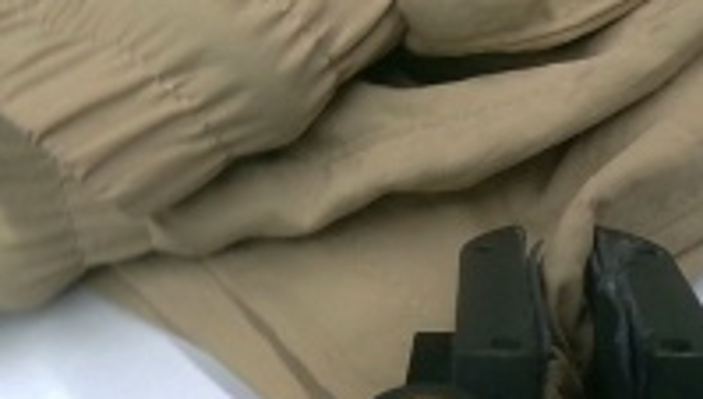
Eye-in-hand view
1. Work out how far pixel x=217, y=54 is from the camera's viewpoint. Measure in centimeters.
approx. 12 centimeters
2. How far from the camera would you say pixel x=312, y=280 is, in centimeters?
approx. 11 centimeters
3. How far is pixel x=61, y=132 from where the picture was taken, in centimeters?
approx. 11 centimeters
